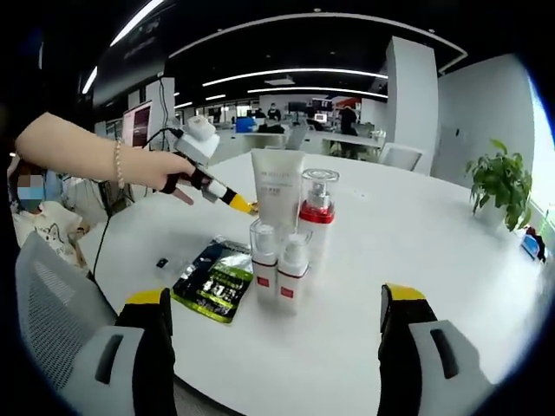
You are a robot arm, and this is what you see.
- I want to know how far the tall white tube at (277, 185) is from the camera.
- Its depth is about 0.203 m.
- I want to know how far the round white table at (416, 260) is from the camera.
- Its depth is about 0.274 m.
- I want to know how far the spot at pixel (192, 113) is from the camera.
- Its depth is about 4.697 m.
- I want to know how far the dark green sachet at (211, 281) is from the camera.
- Its depth is about 0.255 m.
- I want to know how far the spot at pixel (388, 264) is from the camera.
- Its depth is about 0.277 m.
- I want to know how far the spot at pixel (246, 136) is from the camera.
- Its depth is about 2.610 m.
